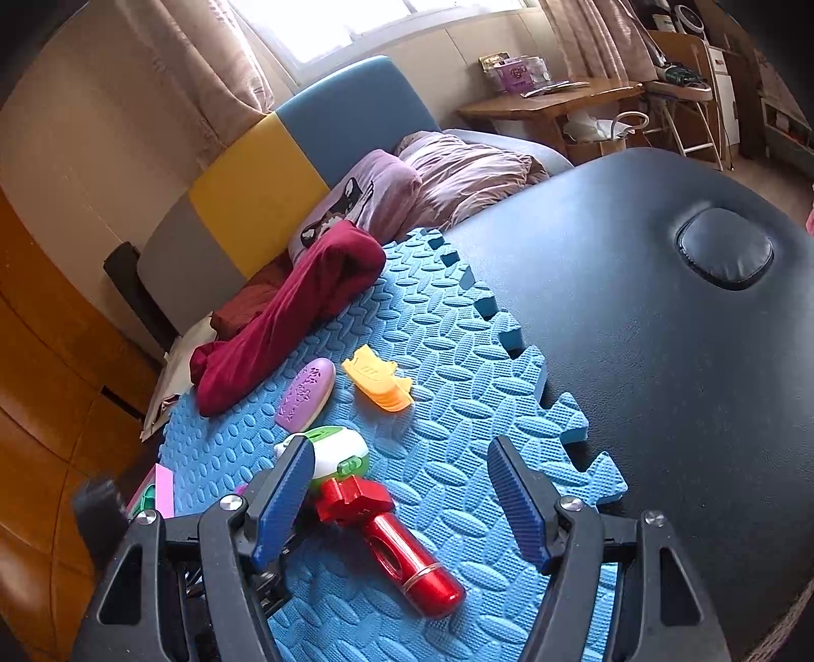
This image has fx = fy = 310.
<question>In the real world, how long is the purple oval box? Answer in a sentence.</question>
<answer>A ruler laid along the purple oval box would read about 7.1 cm.</answer>
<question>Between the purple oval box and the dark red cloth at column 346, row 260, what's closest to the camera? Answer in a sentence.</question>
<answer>Between the purple oval box and the dark red cloth at column 346, row 260, the one that comes first in depth is the purple oval box.</answer>
